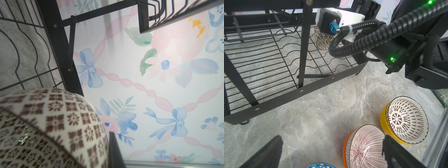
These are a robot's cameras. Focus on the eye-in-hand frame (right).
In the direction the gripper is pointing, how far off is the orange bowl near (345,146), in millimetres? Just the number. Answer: 81
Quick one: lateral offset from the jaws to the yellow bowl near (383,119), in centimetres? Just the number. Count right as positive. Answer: +14.6
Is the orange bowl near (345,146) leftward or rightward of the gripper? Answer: right
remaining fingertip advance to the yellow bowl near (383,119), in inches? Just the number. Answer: 6.0
